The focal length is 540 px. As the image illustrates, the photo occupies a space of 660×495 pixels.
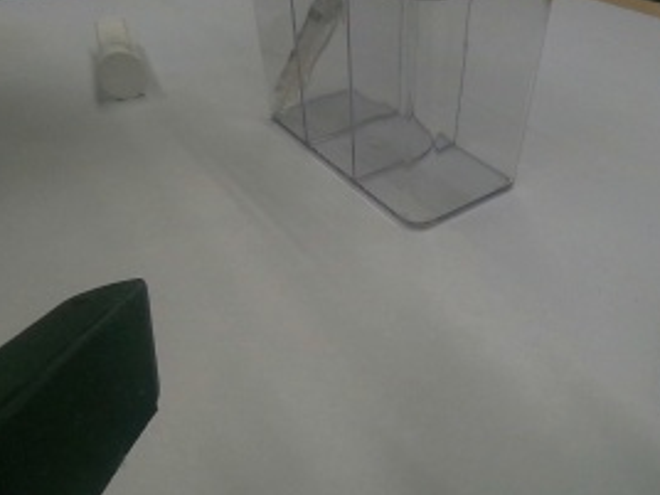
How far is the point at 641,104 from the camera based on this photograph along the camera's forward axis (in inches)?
11.42

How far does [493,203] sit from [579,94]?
126 mm

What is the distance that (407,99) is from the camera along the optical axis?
0.18 meters

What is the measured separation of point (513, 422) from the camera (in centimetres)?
14.7

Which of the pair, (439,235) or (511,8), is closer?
(511,8)

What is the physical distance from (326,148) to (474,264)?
9.1 cm

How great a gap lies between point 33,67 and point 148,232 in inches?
8.59

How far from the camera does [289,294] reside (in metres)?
0.19

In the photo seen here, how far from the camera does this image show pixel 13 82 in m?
0.34

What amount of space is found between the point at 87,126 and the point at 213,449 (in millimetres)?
216

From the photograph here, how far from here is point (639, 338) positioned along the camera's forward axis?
16.7cm

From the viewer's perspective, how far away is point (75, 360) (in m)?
0.07

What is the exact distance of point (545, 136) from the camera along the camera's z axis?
267 millimetres

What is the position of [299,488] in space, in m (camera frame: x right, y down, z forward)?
(-0.008, 0.062, 0.136)

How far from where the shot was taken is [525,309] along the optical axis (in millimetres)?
179

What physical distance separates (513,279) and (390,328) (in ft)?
0.17

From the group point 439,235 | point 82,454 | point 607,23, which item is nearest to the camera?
point 82,454

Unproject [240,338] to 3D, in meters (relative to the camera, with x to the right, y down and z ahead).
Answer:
(-0.029, 0.030, 0.175)

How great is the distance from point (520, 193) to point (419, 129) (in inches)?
2.82

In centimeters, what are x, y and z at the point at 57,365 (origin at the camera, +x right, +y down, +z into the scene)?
(-3.1, 1.4, 6.3)

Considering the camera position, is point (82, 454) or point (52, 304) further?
point (52, 304)

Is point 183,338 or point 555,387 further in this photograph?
point 183,338

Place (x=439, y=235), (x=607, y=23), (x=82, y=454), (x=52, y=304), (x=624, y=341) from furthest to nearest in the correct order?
(x=607, y=23) > (x=439, y=235) > (x=52, y=304) > (x=624, y=341) > (x=82, y=454)
